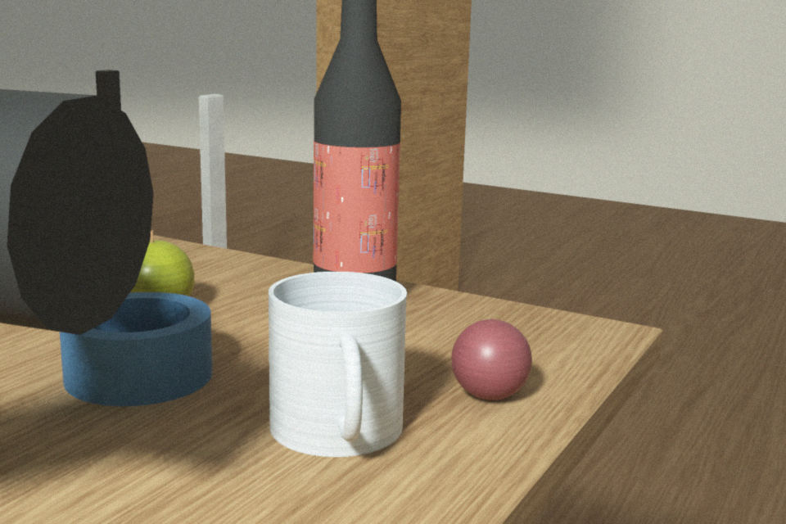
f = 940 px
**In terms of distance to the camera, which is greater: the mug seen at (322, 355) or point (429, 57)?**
point (429, 57)

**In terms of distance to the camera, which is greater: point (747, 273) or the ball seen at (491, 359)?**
point (747, 273)

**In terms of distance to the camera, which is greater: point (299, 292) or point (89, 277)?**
point (299, 292)

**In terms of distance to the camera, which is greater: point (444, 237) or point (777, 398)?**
point (444, 237)

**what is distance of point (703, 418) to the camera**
2.41 meters

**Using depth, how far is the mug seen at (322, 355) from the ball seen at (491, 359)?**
0.13 meters

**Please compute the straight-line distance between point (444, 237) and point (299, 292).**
2.58 meters

